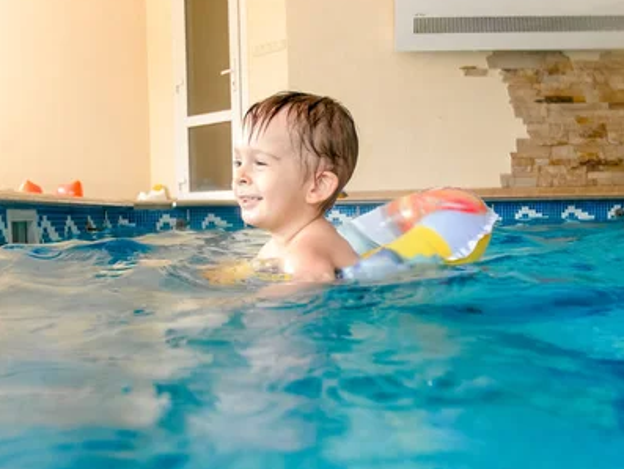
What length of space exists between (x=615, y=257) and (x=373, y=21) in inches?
184

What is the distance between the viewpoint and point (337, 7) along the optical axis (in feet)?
22.7

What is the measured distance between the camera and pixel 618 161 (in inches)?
284

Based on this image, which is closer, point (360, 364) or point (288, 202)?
point (360, 364)

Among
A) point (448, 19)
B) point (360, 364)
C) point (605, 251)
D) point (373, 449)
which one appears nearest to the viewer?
point (373, 449)

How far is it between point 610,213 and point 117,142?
5116mm

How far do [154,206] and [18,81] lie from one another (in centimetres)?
244

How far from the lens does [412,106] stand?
7011 mm

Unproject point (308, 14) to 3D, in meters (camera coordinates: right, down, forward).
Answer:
(-0.03, -2.03, 6.87)

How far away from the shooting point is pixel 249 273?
2250 millimetres

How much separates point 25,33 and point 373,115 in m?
3.67

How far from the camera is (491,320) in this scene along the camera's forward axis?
1.48 meters

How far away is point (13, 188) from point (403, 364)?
23.0 ft

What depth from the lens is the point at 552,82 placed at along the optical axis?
23.4 ft

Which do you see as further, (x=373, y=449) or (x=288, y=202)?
(x=288, y=202)

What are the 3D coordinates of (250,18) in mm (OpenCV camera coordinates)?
(-590, -2077, 7127)

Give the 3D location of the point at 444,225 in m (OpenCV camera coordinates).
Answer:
(0.43, -0.03, 2.42)

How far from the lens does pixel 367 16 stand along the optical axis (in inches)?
275

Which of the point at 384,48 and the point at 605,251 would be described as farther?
the point at 384,48

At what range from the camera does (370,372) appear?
1.05 m

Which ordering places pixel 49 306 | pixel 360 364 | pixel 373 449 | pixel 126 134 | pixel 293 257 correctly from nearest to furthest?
pixel 373 449
pixel 360 364
pixel 49 306
pixel 293 257
pixel 126 134

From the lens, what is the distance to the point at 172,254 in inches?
127

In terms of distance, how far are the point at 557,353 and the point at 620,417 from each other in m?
0.32
